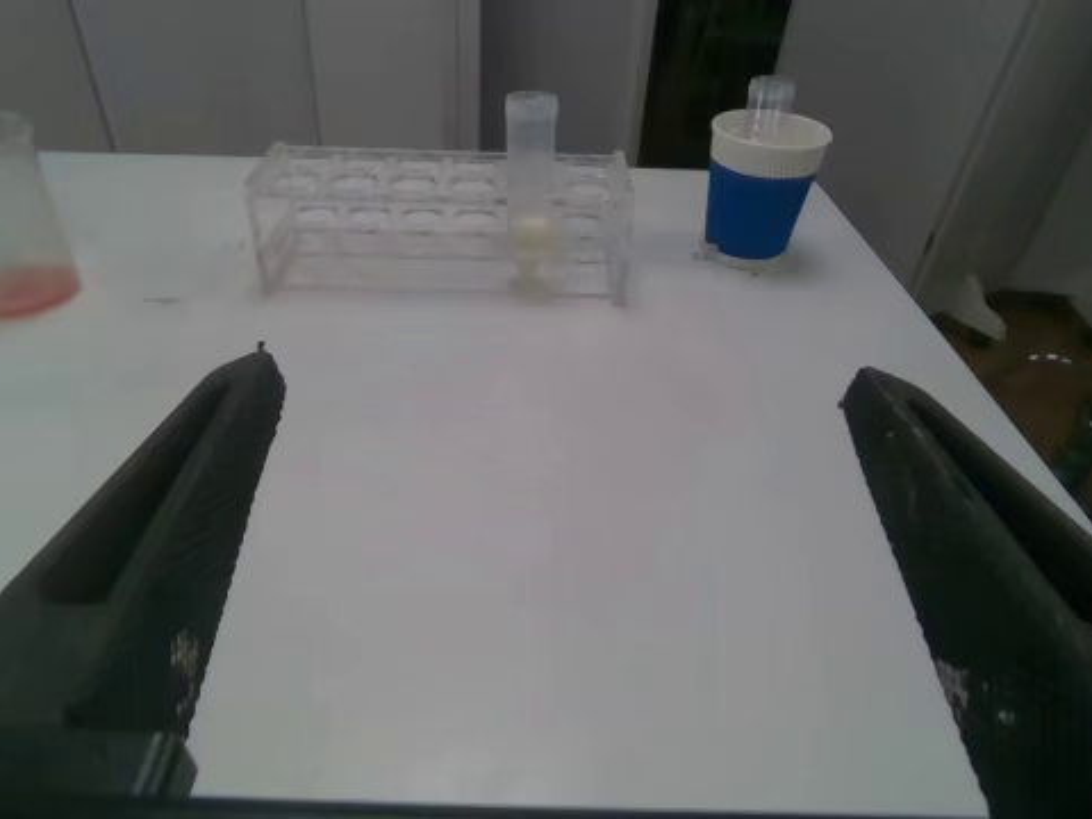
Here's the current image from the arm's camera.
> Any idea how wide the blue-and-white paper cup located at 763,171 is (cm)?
Around 6.2 cm across.
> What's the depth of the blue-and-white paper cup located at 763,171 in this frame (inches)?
Approximately 18.8 in.
